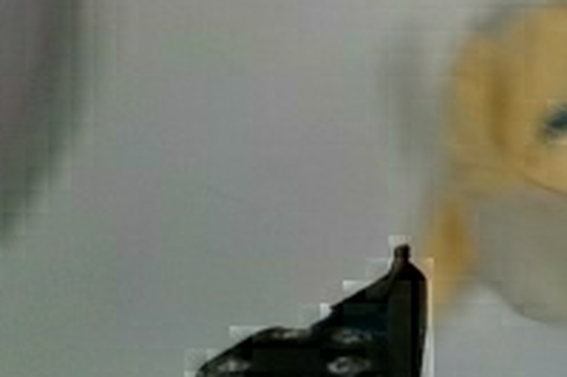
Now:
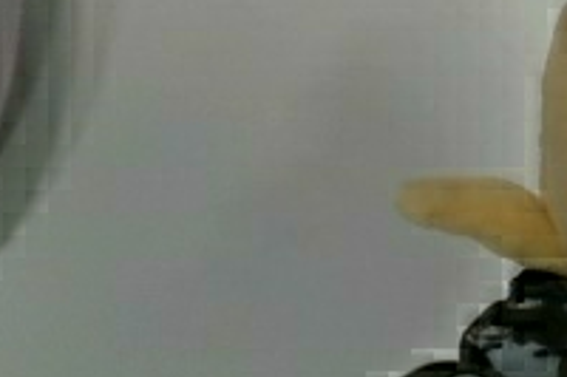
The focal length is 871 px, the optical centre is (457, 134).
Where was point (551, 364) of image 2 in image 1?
on the gripper
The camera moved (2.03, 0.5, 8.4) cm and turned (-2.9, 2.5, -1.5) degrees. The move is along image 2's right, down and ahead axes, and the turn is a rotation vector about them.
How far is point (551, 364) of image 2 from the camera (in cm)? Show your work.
Match in image 1: it moves with the camera, so can't triangulate
Depth ≈ 11.4 cm
